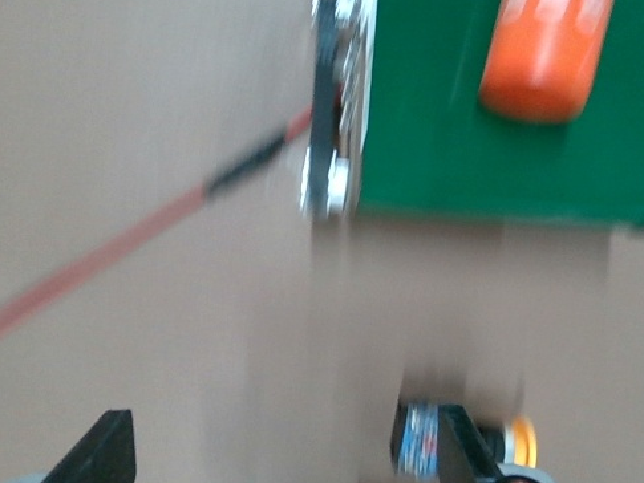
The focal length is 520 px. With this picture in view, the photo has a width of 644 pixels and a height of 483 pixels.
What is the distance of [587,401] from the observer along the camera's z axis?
0.325m

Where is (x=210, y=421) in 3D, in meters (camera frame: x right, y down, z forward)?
(-0.067, 0.107, 0.310)

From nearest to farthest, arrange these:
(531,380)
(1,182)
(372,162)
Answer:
(372,162)
(1,182)
(531,380)

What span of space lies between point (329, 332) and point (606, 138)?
0.183 m

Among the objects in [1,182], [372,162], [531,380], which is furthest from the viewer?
[531,380]

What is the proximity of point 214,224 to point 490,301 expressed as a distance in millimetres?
176

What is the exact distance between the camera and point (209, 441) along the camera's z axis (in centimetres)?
31.0

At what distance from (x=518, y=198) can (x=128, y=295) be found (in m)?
0.225

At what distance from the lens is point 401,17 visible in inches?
9.62

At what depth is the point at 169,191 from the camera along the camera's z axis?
0.307 metres

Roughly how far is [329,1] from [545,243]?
7.69 inches

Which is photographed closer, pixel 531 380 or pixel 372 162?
pixel 372 162

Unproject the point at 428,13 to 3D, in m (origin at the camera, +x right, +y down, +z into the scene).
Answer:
(0.051, -0.110, 0.245)

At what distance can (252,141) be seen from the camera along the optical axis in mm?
310

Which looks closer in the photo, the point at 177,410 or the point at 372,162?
the point at 372,162

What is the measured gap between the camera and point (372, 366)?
0.316 meters

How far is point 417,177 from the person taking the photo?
0.817 feet

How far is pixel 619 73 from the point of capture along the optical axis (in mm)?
251

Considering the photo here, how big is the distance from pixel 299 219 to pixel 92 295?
13.1 centimetres

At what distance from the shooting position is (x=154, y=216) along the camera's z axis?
0.307 m

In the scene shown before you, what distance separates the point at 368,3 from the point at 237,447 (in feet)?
0.850

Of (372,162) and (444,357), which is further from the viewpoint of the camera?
(444,357)

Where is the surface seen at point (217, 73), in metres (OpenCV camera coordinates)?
(-0.064, -0.102, 0.309)
